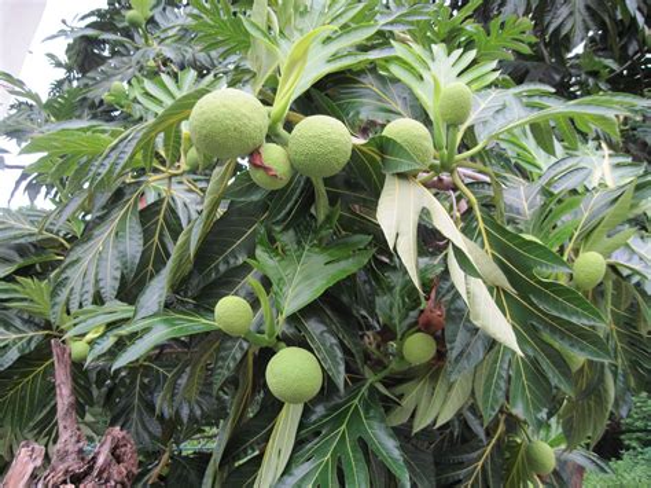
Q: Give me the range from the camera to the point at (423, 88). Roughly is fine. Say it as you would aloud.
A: one hundred seventy-six centimetres
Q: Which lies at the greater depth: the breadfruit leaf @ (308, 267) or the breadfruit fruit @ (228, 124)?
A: the breadfruit leaf
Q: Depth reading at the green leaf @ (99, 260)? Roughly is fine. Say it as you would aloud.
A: one hundred ninety-eight centimetres
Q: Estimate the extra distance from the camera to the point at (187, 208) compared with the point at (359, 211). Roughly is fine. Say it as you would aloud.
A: twenty-nine centimetres
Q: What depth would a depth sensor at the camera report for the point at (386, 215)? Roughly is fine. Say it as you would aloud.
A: one hundred fifty-three centimetres
